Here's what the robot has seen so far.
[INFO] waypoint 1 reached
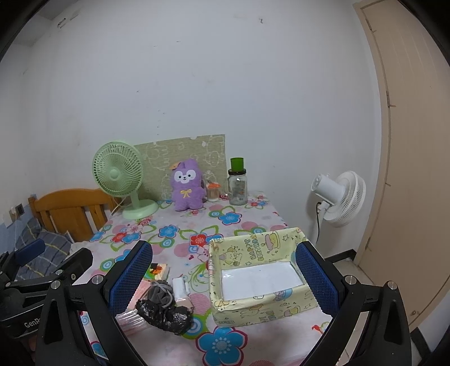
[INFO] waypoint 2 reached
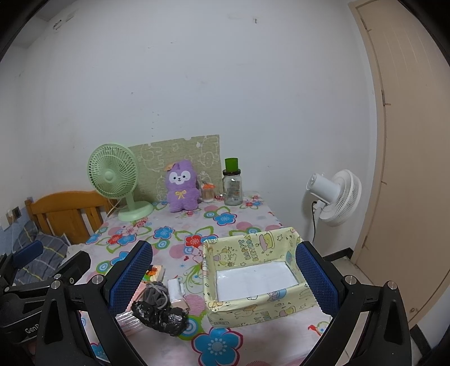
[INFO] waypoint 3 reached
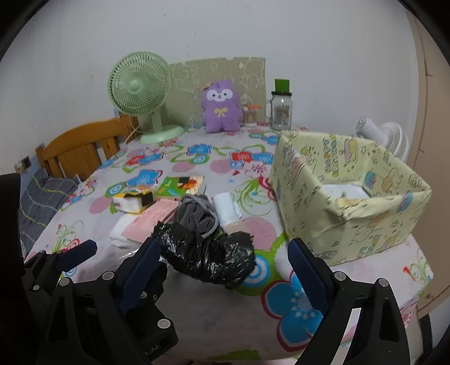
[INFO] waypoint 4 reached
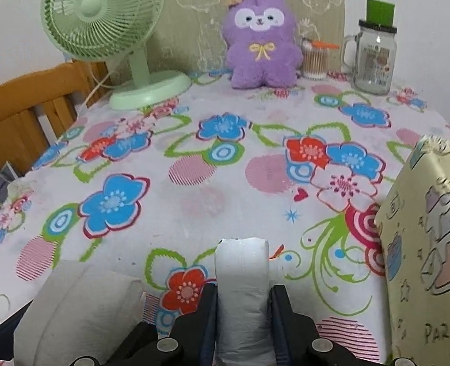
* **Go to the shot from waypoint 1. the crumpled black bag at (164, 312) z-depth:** 245 millimeters
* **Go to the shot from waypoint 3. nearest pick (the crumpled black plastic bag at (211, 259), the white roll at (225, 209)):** the crumpled black plastic bag
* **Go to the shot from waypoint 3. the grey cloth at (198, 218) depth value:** 196 millimeters
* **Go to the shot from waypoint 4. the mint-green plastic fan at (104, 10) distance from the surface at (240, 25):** 244 millimeters
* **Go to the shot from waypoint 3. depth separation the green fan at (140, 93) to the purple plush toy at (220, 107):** 127 millimeters
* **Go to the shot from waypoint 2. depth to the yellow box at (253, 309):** 214 millimeters
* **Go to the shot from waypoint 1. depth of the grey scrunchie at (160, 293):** 284 millimeters
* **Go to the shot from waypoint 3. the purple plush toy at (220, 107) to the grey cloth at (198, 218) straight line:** 468 millimeters
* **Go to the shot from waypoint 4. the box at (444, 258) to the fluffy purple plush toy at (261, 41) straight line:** 452 millimeters
